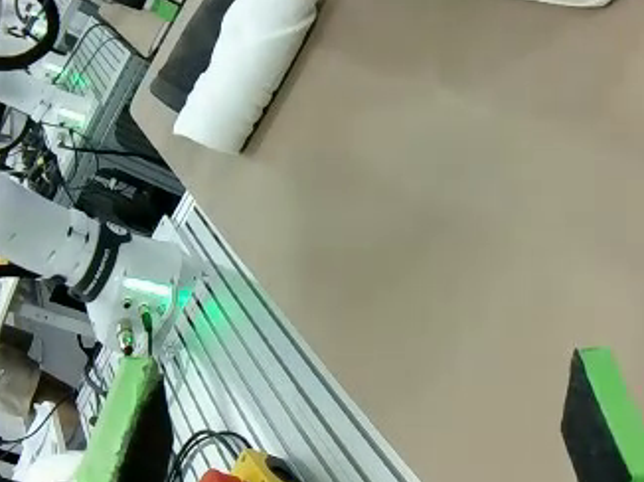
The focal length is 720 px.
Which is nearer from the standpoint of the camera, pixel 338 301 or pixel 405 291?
pixel 405 291

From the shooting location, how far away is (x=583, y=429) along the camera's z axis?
11.7 centimetres

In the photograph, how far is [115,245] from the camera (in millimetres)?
1090

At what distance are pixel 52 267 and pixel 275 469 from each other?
0.485m

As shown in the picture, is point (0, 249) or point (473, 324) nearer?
point (473, 324)

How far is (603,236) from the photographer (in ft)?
1.261

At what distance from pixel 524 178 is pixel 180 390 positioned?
28.07 inches

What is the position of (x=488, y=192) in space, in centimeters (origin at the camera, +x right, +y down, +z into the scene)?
(11.1, -3.2, 46.7)

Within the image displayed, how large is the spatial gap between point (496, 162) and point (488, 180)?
13 millimetres

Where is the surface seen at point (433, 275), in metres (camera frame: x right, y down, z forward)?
(0.076, 0.024, 0.482)

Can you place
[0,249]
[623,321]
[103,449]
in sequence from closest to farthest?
[103,449] < [623,321] < [0,249]

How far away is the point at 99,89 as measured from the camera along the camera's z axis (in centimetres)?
233.4

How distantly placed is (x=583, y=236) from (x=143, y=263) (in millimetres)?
830

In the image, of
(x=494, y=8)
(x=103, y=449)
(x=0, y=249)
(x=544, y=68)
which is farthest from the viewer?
(x=0, y=249)

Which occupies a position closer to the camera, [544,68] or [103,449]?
[103,449]

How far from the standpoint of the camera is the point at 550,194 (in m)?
0.426

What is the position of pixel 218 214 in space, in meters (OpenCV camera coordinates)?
(-0.114, -0.028, 0.774)

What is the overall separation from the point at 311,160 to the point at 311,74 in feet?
0.376

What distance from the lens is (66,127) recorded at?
2.169 m

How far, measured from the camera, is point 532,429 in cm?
37.8

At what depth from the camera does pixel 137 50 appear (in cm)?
212.7

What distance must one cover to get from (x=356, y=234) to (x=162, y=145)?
1.709 ft

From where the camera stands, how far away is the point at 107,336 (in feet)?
3.629
